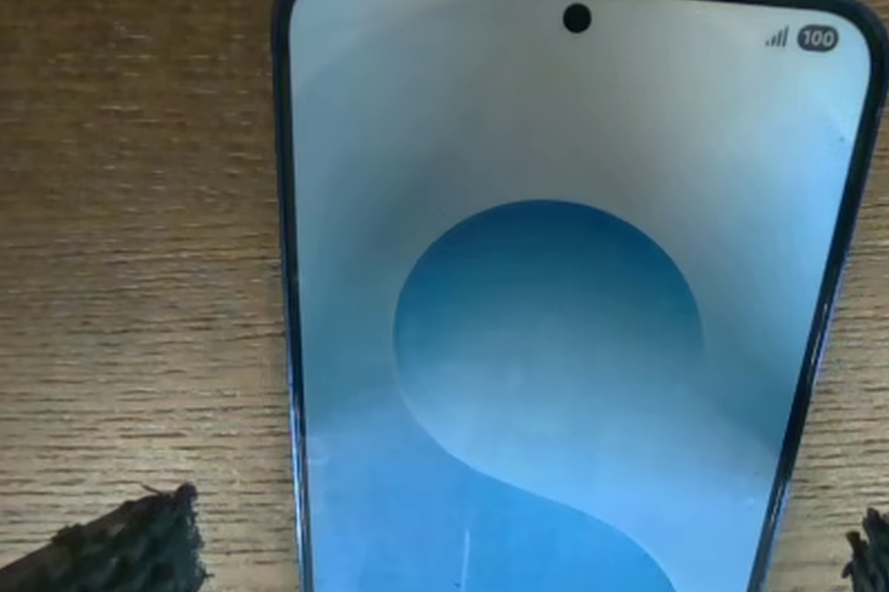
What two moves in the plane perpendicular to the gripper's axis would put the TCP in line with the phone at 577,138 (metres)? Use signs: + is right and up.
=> 0.005, 0.049
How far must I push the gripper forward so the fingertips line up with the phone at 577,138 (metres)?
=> 0.020
